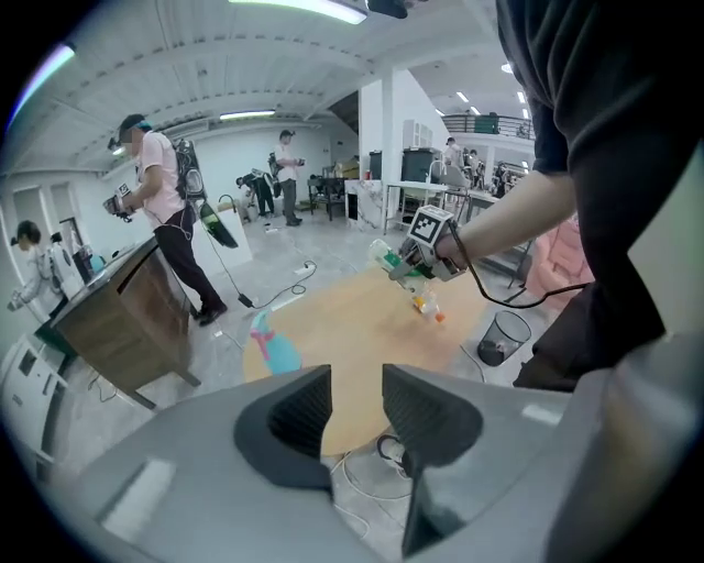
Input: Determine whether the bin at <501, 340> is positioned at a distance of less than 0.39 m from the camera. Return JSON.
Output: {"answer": false}
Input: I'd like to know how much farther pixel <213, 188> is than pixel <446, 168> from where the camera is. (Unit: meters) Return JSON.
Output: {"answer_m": 1.29}
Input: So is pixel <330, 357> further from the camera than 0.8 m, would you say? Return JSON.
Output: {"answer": false}
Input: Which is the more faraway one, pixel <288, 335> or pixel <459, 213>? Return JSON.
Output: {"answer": "pixel <459, 213>"}
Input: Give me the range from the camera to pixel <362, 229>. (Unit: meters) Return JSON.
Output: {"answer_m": 2.70}
